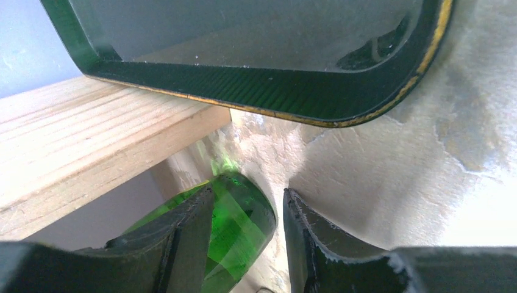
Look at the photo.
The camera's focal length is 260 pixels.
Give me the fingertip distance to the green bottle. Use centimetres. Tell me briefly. The green bottle is 1.8 cm away.
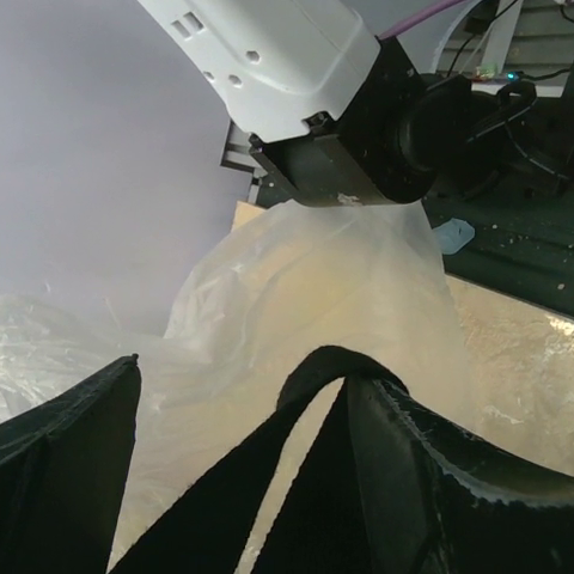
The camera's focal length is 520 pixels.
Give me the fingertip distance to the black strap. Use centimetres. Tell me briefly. The black strap is 5.1 cm away.
